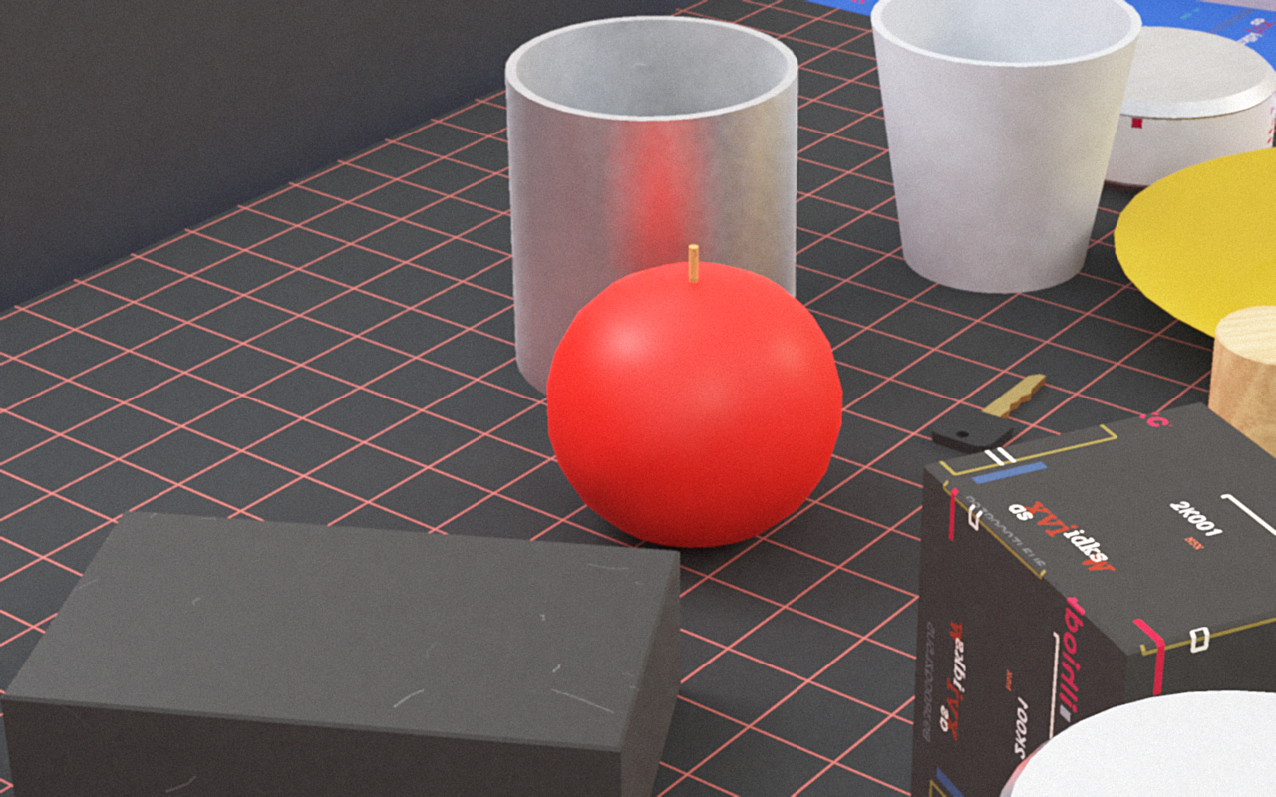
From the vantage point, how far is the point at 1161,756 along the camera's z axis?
417 mm

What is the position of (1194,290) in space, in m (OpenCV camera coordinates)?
(0.178, -0.035, 0.881)

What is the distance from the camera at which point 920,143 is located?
34.88 inches

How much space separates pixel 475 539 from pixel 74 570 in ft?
0.439

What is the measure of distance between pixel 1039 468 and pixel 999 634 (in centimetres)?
3.6

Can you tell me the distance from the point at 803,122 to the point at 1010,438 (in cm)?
25.8

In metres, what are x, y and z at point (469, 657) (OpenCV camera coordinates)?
(-0.039, 0.060, 0.640)

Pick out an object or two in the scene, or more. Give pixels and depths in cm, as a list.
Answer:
- key (986, 422): 81.8 cm
- mug (644, 169): 79.3 cm

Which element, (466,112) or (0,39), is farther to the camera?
(466,112)

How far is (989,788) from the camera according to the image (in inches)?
21.88

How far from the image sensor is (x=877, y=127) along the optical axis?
3.396ft

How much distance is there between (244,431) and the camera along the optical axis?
82.6cm

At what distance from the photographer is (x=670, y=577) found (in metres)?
0.671

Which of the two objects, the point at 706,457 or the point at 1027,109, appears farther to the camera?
the point at 1027,109

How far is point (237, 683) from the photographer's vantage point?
63.1 cm

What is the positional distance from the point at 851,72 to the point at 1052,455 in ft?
1.798

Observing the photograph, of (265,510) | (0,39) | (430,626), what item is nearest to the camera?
(430,626)

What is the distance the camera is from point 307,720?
2.026 feet
